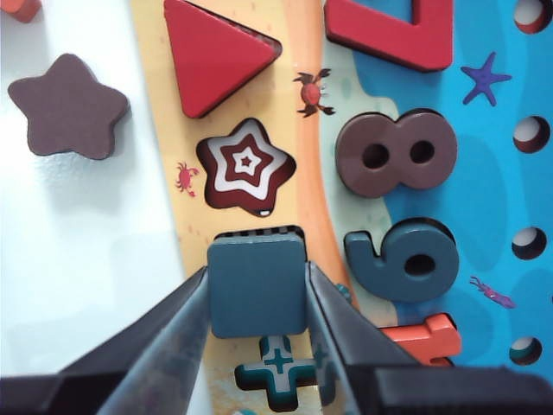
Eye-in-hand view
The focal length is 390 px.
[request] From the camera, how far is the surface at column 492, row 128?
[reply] 13.9 centimeters
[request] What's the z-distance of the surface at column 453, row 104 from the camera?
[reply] 13.7 centimeters
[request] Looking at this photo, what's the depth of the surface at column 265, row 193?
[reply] 15.1 centimeters
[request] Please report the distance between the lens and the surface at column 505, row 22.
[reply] 13.0 centimeters
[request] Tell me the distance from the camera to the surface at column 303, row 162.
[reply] 14.3 centimeters
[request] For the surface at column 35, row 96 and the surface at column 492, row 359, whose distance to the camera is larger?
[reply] the surface at column 492, row 359
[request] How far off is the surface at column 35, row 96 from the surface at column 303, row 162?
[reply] 9.1 centimeters
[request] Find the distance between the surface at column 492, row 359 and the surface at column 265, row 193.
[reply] 11.5 centimeters
